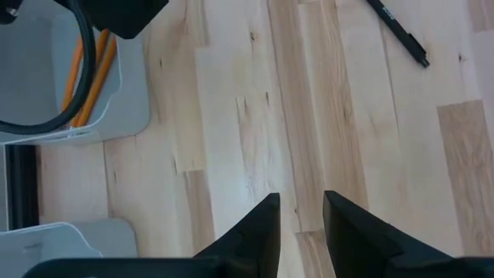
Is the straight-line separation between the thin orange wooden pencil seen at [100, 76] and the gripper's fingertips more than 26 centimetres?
Yes.
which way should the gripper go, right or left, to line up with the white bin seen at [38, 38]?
left
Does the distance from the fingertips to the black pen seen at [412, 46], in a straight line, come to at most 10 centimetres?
No.
